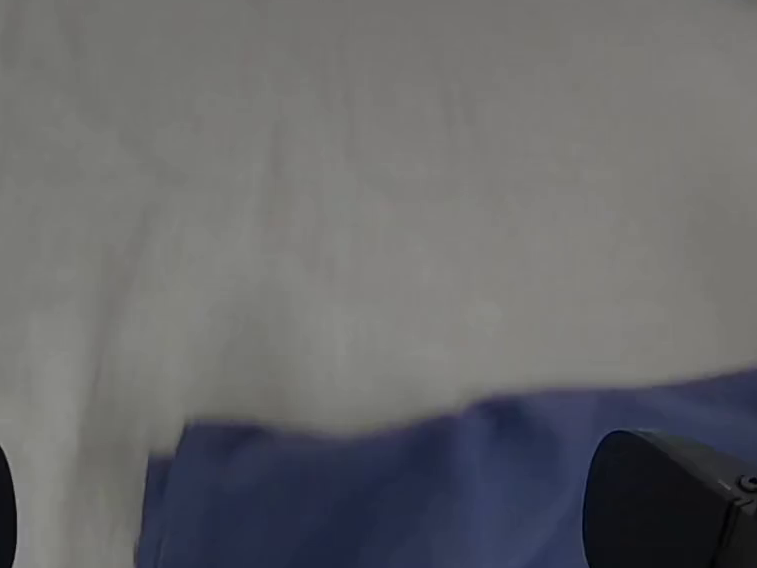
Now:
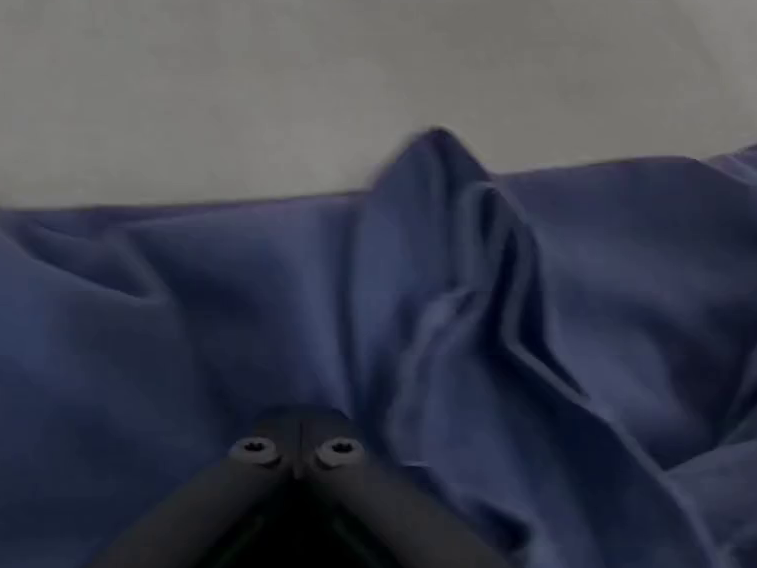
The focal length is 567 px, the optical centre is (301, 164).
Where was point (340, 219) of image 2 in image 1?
[729, 393]
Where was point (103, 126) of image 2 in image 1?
[603, 337]
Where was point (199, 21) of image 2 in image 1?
[621, 265]
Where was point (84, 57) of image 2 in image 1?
[574, 289]
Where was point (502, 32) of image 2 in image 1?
out of view
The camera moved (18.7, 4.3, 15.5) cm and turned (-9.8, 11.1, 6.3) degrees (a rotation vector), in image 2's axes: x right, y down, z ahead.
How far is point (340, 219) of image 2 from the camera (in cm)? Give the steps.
Same point in image 1: (729, 393)
Lens distortion: too large to triangulate
Depth ≈ 14.4 cm
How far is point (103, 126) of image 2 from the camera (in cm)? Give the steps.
Same point in image 1: (603, 337)
Lens distortion: too large to triangulate
Depth ≈ 17.6 cm
